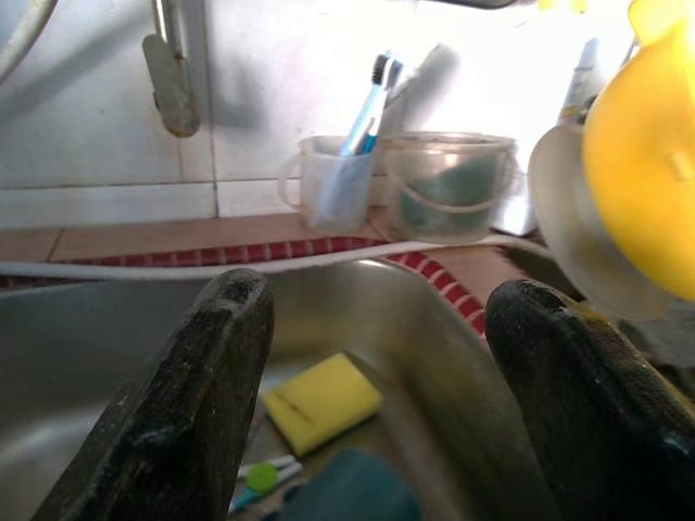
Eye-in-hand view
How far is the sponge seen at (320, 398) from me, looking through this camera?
39.7 centimetres
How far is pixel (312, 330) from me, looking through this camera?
41.7 centimetres
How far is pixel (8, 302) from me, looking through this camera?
30.9 centimetres
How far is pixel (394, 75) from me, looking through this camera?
34.4 centimetres
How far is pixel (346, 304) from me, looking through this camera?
41.0 centimetres
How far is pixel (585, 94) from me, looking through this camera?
42.1 centimetres
